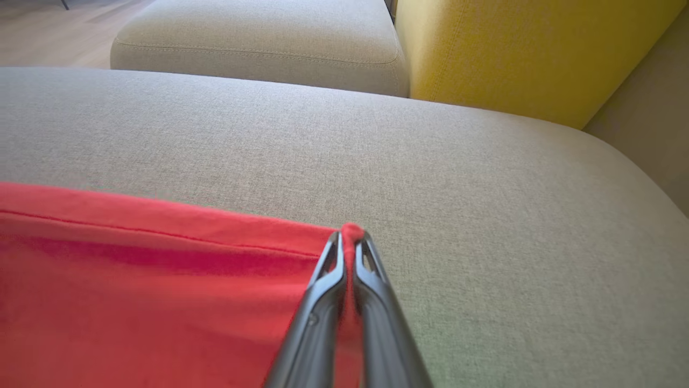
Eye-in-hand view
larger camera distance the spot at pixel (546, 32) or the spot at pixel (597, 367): The spot at pixel (546, 32)
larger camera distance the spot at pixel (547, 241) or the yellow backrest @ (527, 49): The yellow backrest @ (527, 49)
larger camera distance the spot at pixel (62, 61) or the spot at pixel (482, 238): The spot at pixel (62, 61)
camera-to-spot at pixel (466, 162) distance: 0.243 m
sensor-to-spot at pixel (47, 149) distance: 0.197 m
